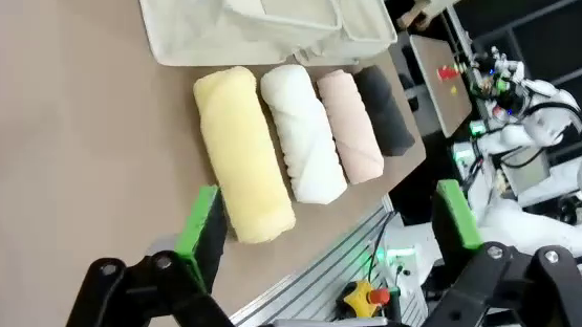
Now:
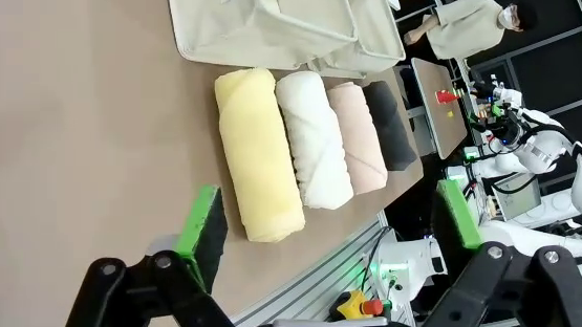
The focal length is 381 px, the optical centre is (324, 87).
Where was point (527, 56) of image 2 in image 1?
[529, 25]
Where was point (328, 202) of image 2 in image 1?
[321, 197]
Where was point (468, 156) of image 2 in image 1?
[474, 132]
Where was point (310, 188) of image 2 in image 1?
[301, 183]
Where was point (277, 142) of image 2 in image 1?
[261, 141]
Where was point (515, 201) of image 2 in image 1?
[524, 174]
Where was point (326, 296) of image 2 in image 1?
[333, 286]
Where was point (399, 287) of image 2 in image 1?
[407, 273]
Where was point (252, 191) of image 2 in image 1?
[238, 193]
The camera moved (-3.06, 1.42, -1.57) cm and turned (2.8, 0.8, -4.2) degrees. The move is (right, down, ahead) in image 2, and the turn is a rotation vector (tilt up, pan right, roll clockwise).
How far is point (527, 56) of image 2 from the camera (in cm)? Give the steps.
In image 1: (529, 25)
Lens distortion: too large to triangulate
Depth by eye ≈ 393.2 cm
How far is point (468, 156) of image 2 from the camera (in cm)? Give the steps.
In image 1: (474, 132)
Lens distortion: too large to triangulate
Depth by eye ≈ 226.5 cm
